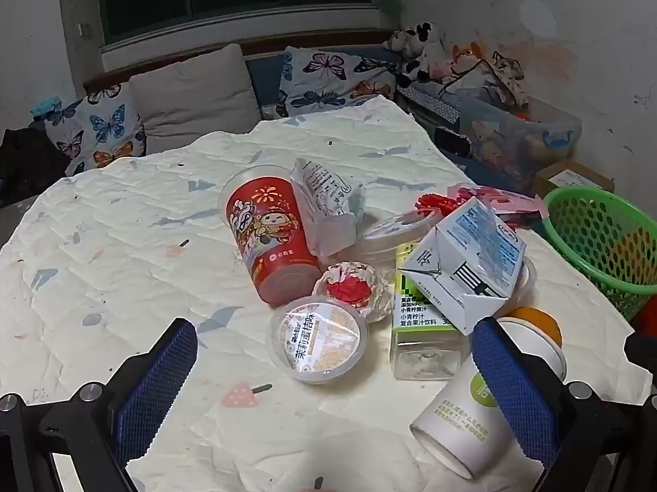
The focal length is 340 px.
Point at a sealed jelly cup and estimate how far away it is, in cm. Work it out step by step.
Position in the image: (318, 338)
Opposite edges: (270, 340), (367, 340)
Size in pixels = 367 - 270 = 97 px
Physical size ~ 6.7 cm
Distance = focal length * physical size / size in pixels = 340 * 6.7 / 97 = 23.5 cm
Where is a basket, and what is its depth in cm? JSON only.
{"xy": [608, 242], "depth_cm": 49.5}
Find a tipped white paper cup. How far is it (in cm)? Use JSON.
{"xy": [464, 418], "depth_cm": 14.5}
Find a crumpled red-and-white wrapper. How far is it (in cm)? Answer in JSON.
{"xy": [353, 288], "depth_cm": 24.9}
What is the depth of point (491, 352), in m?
0.093
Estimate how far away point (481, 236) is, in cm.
21.6
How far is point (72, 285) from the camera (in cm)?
32.0
